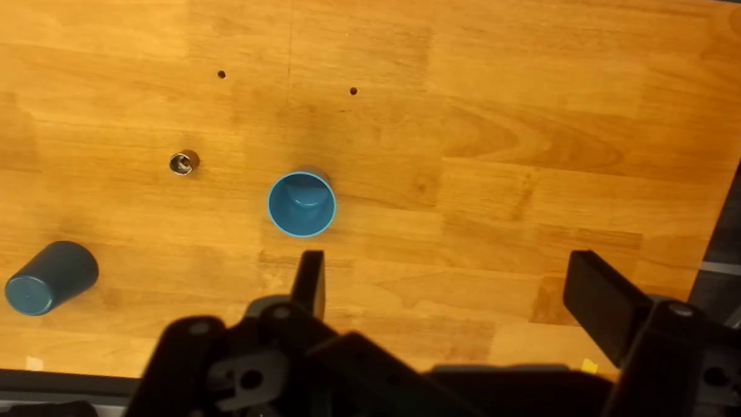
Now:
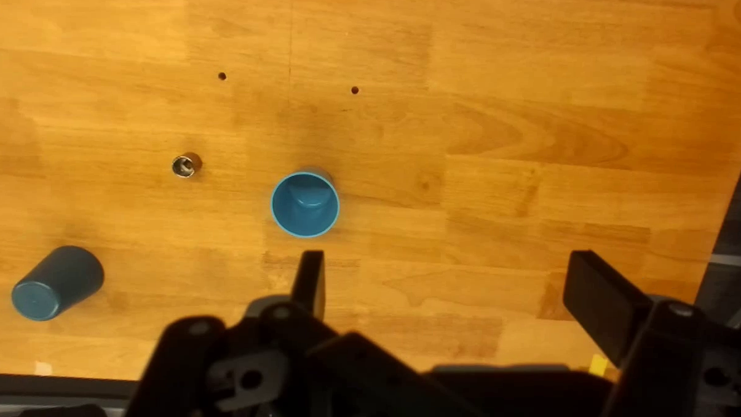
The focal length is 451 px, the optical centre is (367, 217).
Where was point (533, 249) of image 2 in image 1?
[527, 253]
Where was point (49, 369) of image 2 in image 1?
[40, 364]
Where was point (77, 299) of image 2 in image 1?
[70, 295]
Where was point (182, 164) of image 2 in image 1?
[179, 162]
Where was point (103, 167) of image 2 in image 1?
[100, 163]
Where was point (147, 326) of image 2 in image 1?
[140, 323]
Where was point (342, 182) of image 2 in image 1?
[338, 183]
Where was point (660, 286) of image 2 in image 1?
[652, 292]
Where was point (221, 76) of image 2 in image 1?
[221, 74]
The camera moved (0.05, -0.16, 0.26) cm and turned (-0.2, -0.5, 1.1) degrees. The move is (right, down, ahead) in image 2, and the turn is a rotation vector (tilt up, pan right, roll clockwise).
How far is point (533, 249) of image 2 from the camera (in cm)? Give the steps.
In image 1: (527, 253)
Lens distortion: small
With the camera's turn undone = (527, 253) rotated by (0.2, 0.5, -1.1) degrees = (532, 248)
Disparity in x = 532 - 533 = -1 px, too small to triangulate
Depth ~ 61.6 cm
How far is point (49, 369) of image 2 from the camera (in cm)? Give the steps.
In image 1: (40, 364)
Lens distortion: small
With the camera's turn undone = (40, 364) rotated by (0.2, 0.5, -1.1) degrees = (49, 368)
Disparity in y = 368 - 369 = -1 px, too small to triangulate
Depth ~ 67.3 cm
